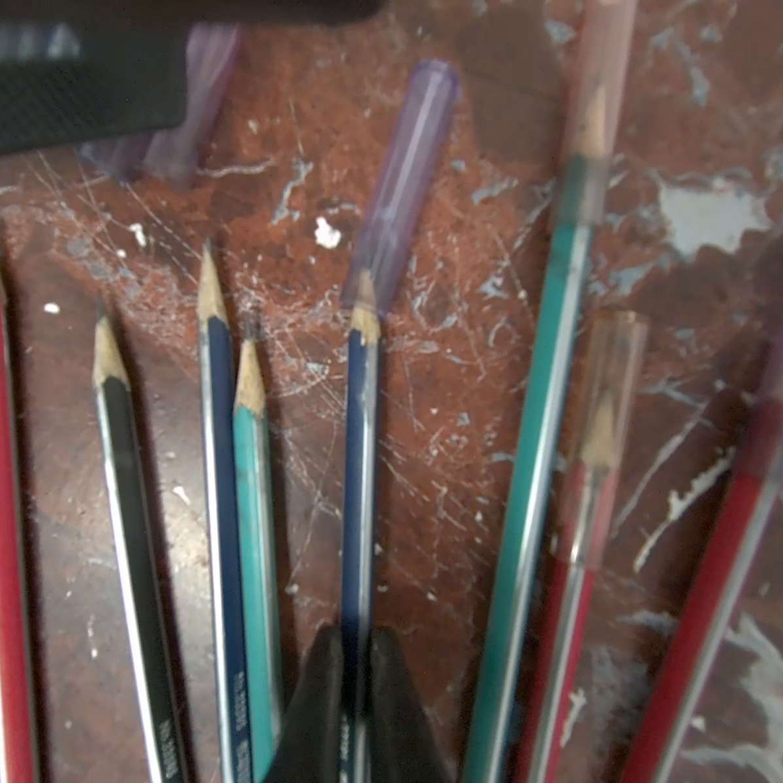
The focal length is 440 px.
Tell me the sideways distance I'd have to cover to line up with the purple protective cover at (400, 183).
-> 0.9 cm to the right
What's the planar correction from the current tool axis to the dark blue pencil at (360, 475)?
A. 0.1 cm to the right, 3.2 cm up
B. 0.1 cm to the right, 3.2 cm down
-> A.
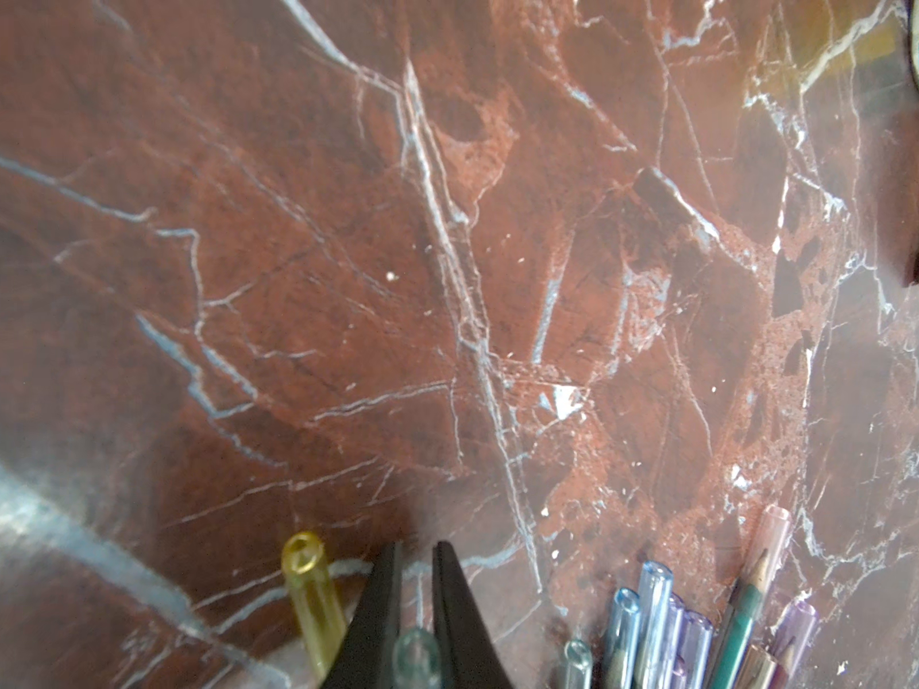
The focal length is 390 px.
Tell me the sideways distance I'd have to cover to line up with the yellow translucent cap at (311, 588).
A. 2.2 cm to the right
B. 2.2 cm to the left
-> B.
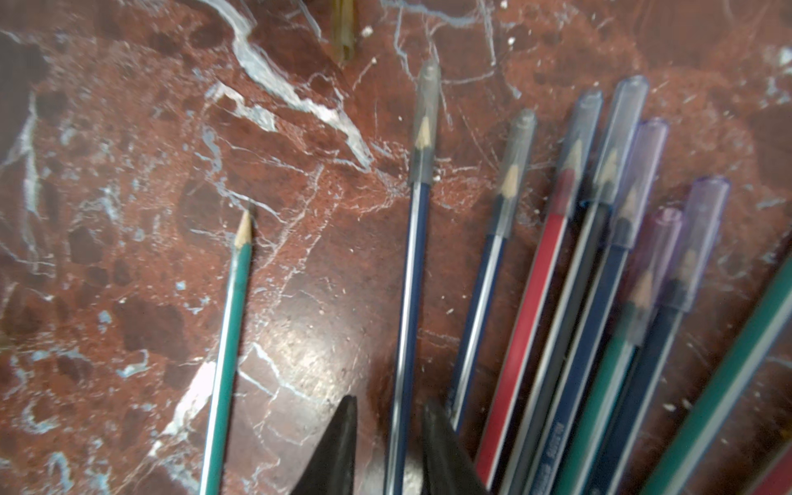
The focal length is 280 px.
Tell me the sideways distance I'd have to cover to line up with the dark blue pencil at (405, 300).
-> 0.6 cm to the right
